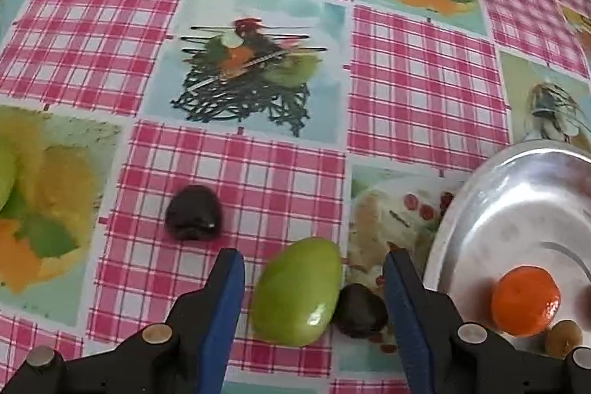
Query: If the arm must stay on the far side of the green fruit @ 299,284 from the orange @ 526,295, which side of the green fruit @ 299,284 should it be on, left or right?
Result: left
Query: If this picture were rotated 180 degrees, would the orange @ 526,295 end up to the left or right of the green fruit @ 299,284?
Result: left
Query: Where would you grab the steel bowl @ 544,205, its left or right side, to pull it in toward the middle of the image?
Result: left
